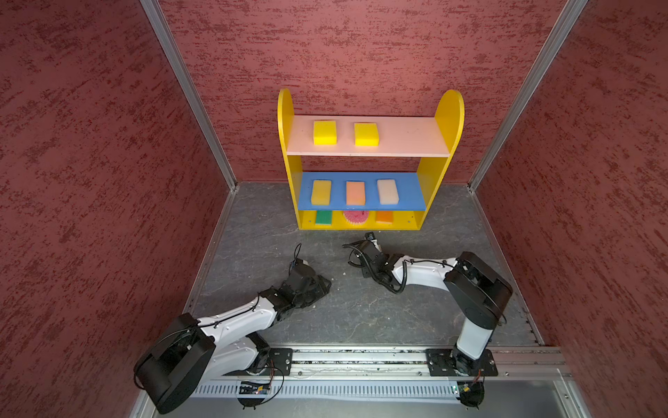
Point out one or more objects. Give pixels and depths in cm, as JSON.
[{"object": "pale pink sponge", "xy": [388, 191], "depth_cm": 99.1}, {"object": "salmon pink sponge", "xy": [355, 190], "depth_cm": 98.3}, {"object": "green yellow sponge", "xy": [323, 217], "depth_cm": 107.1}, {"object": "dark yellow sponge", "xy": [321, 194], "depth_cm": 98.0}]
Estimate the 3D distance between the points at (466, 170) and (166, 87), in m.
1.251
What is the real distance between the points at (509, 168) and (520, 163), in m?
0.065
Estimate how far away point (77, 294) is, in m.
0.533
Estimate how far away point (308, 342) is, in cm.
79.6
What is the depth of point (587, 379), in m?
0.691
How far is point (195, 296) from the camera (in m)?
0.918
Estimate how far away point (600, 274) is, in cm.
66.0
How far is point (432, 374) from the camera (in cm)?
73.2
